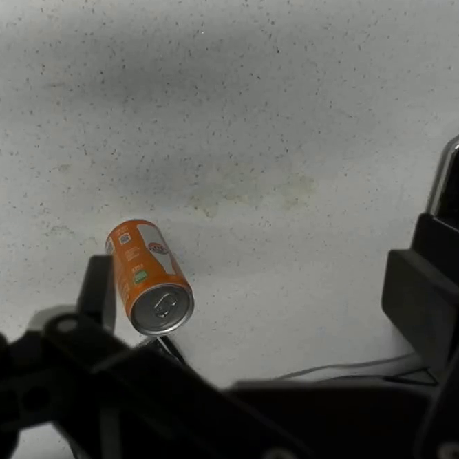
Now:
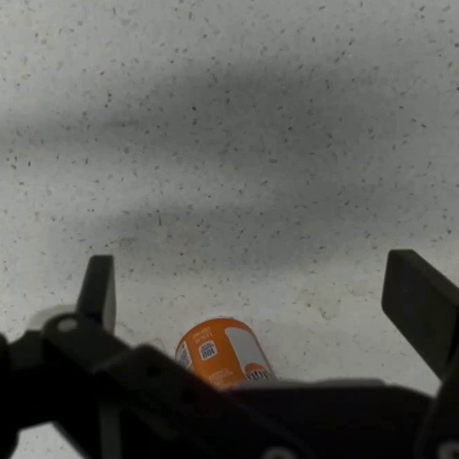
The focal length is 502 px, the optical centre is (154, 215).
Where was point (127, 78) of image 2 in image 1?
[54, 54]
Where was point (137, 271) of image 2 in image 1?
[73, 188]
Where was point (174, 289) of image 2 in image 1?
[100, 200]
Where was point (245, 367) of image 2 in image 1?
[148, 244]
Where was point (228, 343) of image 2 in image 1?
[139, 234]
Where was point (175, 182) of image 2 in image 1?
[93, 124]
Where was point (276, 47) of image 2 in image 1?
[152, 29]
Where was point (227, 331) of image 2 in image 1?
[138, 226]
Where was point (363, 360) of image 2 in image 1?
[240, 246]
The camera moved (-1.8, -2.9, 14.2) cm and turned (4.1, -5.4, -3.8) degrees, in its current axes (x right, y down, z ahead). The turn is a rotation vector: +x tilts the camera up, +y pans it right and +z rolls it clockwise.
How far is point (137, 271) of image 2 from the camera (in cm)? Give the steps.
Same point in image 1: (73, 188)
Lens distortion: small
With the camera's turn undone = (73, 188) rotated by (-4.1, 5.4, 3.8) degrees = (122, 220)
Disparity in y = 220 − 271 = -51 px
Pixels from centre = 220 − 215 = 5 px
Depth = (focal length × move down − pixels from centre × move ahead) / disparity = (502 × (-2.9) − 5 × 14.2) / (-51) = (-1455.8 − 71) / (-51) = -1526.8 / (-51) = 29.9 cm
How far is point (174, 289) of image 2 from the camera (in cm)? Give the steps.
Same point in image 1: (100, 200)
Lens distortion: small
With the camera's turn undone = (100, 200) rotated by (-4.1, 5.4, 3.8) degrees = (147, 234)
Disparity in y = 234 − 289 = -55 px
Pixels from centre = 234 − 215 = 19 px
Depth = (focal length × move down − pixels from centre × move ahead) / disparity = (502 × (-2.9) − 19 × 14.2) / (-55) = (-1455.8 − 269.8) / (-55) = -1725.6 / (-55) = 31.4 cm
